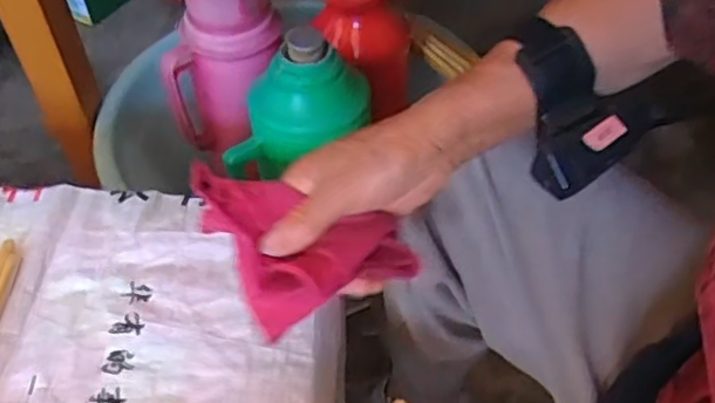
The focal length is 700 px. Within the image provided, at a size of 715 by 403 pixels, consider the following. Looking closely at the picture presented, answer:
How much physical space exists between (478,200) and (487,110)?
9.3cm

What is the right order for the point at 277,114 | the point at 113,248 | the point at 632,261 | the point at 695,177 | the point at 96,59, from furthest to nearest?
the point at 96,59, the point at 695,177, the point at 277,114, the point at 113,248, the point at 632,261

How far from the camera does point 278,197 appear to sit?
397 millimetres

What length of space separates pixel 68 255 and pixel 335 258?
279 millimetres

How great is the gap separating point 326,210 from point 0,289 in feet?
1.002

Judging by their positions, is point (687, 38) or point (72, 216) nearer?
point (687, 38)

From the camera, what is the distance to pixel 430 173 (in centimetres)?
39.9

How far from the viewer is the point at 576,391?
0.474 meters

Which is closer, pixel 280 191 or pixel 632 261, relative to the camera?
pixel 280 191

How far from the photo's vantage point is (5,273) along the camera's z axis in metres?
0.549

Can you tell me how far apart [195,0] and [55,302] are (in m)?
0.364

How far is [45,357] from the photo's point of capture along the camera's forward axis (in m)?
0.509

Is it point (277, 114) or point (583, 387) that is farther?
point (277, 114)

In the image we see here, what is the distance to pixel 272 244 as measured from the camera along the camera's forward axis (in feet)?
1.289

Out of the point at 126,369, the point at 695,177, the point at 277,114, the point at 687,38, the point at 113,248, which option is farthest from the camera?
the point at 695,177

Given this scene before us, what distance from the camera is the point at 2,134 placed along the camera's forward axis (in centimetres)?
111.2

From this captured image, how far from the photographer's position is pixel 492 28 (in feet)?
3.679

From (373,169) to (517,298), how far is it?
0.170 metres

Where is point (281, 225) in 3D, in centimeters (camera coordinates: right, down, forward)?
(-4.2, 1.3, 39.4)

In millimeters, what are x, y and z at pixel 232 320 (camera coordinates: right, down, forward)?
(-92, 88, 519)

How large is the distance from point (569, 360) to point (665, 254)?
0.095m

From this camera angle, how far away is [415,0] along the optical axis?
105.4 centimetres

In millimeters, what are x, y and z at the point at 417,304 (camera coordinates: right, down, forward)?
(47, 79, 545)
